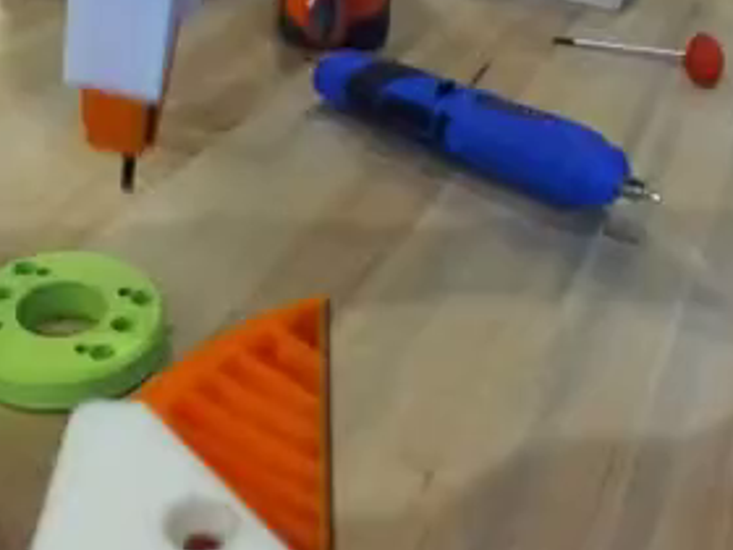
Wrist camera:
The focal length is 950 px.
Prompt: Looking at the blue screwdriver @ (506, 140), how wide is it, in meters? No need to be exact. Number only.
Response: 0.04

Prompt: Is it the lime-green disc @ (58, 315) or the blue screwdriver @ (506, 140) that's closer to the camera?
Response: lime-green disc

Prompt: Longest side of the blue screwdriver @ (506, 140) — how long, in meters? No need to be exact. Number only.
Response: 0.22

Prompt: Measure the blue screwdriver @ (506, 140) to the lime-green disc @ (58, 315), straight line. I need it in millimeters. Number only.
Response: 265

